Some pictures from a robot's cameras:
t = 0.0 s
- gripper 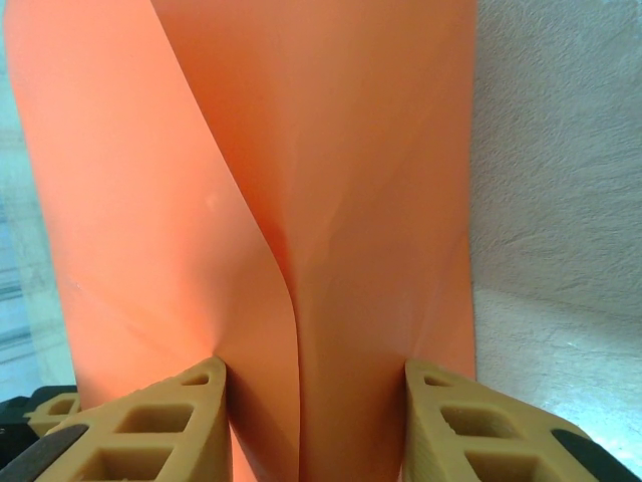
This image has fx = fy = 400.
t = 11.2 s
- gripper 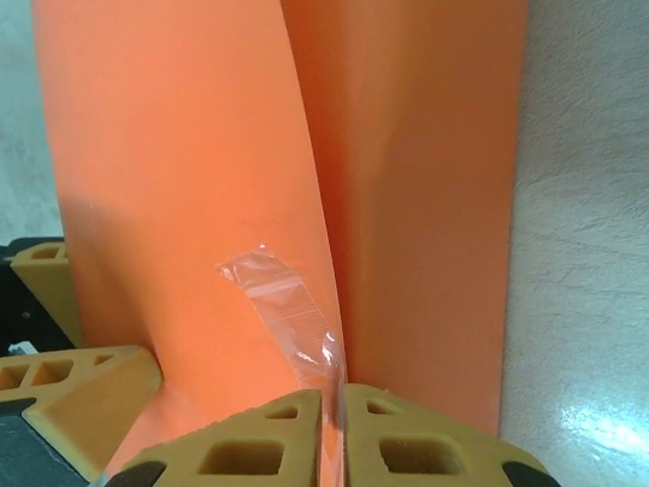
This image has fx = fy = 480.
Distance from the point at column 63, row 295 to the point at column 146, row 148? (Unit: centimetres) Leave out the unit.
11.5
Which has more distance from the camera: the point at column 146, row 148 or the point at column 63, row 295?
point at column 63, row 295
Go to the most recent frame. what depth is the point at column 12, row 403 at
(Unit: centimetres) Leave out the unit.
13.4
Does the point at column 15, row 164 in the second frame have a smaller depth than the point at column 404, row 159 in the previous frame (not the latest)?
no
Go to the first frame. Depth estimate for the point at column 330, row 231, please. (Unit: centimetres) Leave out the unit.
7.7
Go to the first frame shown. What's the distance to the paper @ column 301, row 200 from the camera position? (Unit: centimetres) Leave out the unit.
7.5
